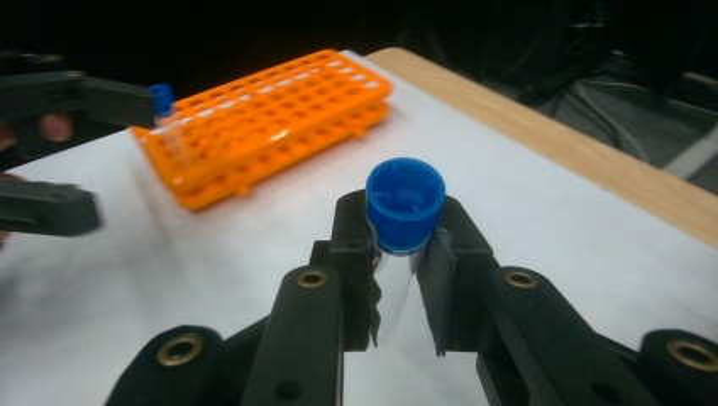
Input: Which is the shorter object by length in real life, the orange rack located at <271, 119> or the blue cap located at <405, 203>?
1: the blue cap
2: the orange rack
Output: 1
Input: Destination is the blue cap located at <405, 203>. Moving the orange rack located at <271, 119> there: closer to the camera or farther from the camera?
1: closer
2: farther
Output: 1
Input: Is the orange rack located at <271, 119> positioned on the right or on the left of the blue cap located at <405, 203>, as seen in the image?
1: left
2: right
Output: 1
